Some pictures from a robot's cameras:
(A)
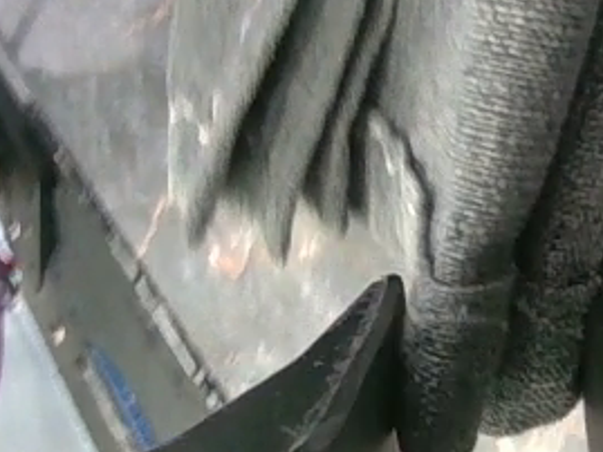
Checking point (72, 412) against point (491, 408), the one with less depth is point (491, 408).
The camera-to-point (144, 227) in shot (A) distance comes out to 367mm.
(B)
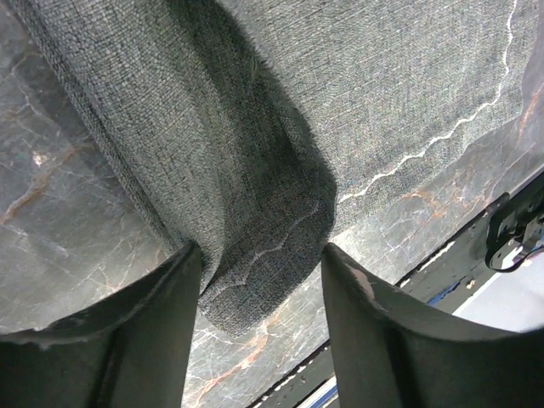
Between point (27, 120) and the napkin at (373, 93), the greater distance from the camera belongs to the napkin at (373, 93).
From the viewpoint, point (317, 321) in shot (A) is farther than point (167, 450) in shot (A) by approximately 168mm.
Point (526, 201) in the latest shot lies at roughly 347mm from the camera.
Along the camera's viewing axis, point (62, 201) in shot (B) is 125mm out.
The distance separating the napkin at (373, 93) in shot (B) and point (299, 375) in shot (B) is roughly 202mm.
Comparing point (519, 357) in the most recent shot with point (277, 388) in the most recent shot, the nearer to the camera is point (519, 357) in the most recent shot.
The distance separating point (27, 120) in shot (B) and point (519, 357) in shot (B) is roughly 129mm.
